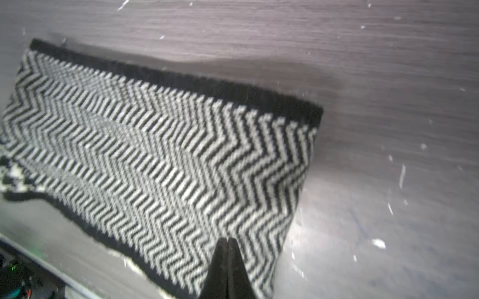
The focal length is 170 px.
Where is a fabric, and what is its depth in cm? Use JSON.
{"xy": [168, 159], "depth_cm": 16.0}
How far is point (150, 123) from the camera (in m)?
0.16
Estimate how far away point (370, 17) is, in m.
0.12
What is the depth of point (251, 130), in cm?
13.3
